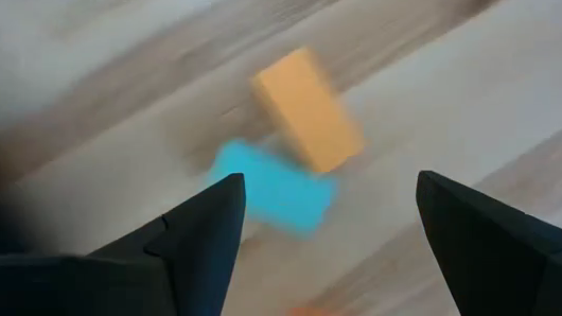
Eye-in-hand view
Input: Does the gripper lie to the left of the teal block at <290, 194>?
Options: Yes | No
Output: No
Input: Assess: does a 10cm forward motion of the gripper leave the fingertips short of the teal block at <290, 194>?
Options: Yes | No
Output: No
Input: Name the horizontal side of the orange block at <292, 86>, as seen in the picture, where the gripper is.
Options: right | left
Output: right
